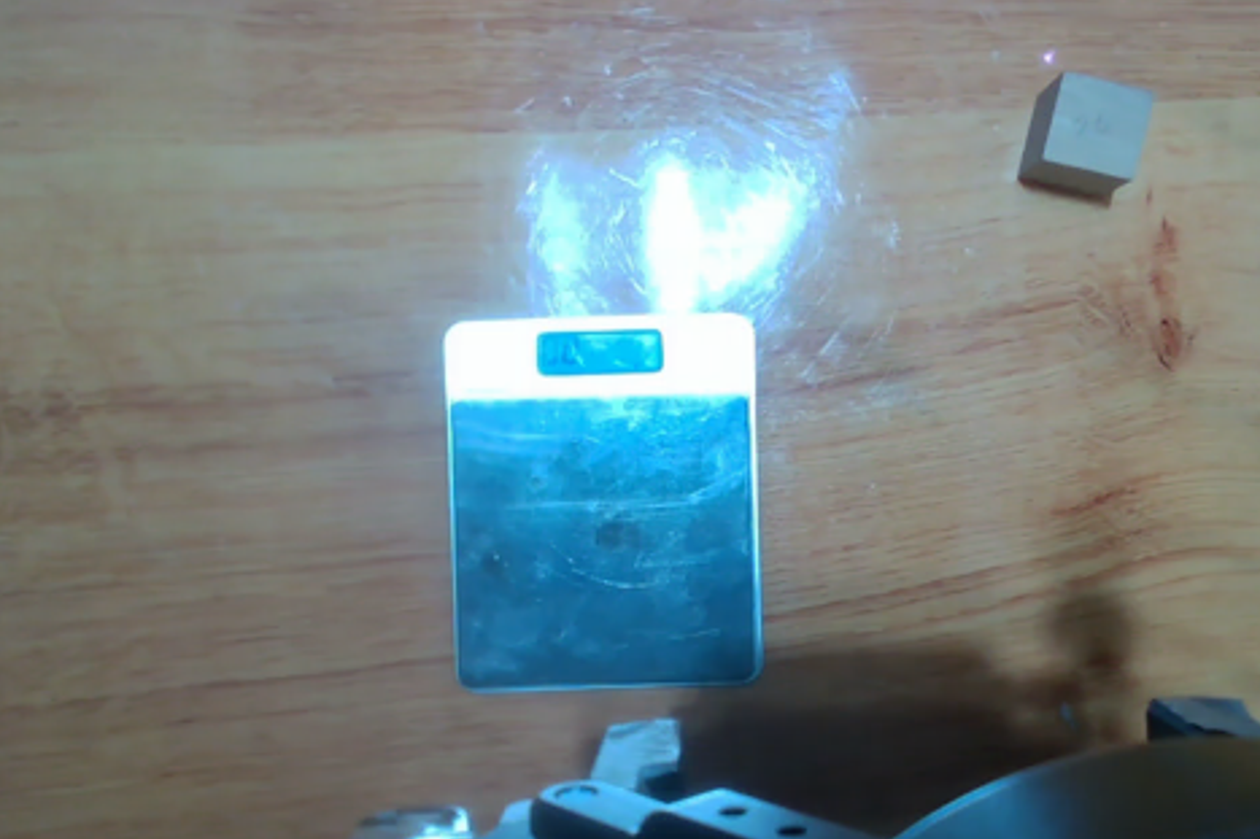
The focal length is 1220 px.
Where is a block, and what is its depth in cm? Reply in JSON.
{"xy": [1094, 114], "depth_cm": 39.2}
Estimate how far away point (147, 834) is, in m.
0.42
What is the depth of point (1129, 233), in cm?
42.3
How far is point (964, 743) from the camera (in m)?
0.43
